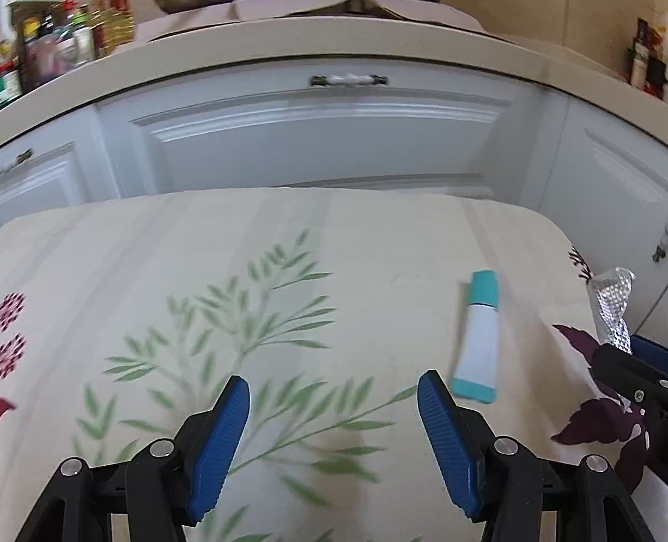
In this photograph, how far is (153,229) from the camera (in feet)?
0.872

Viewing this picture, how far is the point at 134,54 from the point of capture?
1.084ft

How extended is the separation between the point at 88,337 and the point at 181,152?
1.259 feet

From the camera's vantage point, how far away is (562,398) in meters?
0.138

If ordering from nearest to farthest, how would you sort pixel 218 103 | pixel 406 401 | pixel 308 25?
pixel 406 401 → pixel 308 25 → pixel 218 103

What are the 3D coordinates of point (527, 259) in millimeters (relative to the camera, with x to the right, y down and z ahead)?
(151, -12, 231)

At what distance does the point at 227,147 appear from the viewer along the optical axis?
0.479 meters

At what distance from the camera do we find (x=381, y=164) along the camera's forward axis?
55.8 cm

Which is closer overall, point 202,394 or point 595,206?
point 202,394

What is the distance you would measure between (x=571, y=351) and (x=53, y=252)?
445 millimetres

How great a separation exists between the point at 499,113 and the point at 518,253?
1.465ft

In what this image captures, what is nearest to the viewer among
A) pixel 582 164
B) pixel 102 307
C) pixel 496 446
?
pixel 496 446

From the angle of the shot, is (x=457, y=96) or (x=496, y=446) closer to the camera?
(x=496, y=446)

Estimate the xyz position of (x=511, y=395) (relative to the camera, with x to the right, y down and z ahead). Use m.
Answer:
(0.090, 0.061, 0.143)

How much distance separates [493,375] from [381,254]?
11.3 centimetres

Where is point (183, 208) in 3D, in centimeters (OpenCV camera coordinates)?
(-14.3, -6.2, 29.2)

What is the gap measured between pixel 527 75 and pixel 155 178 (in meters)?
0.683

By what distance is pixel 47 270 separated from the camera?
22.9 centimetres

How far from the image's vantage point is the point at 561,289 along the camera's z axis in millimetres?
204

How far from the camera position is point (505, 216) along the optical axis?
0.282m

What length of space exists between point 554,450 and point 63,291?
13.59 inches

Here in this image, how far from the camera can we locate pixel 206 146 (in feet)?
1.541

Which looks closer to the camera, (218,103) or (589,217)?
(218,103)
